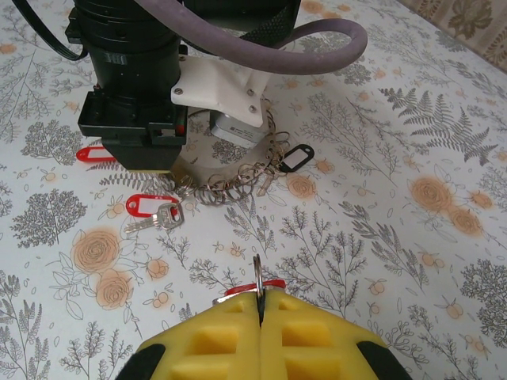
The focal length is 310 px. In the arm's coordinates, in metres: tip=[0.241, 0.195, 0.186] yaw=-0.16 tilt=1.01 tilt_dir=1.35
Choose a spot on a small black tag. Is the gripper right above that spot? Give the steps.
Small black tag: pixel (295, 157)
Spot straight below the gripper: (237, 354)
Gap right in the image ~ 0.059 m
Gap up in the image ~ 0.192 m
Image right, in the arm's axes = (cos(yaw), sin(yaw)) = (cos(-0.16), sin(-0.16)) = (0.987, -0.159)
Image up, in the arm's axes = (-sin(yaw), cos(yaw)) = (0.159, 0.987)
Move = gap right * image right + gap up * image up = 0.059 * (0.987, -0.159) + 0.192 * (0.159, 0.987) = (0.089, 0.180) m
Target = tip + move = (0.241, 0.195) + (0.089, 0.180) = (0.330, 0.375) m
Length of the move = sqrt(0.089**2 + 0.180**2) = 0.201 m
Lined up (within 0.02 m)? 0.201 >= 0.02, so no
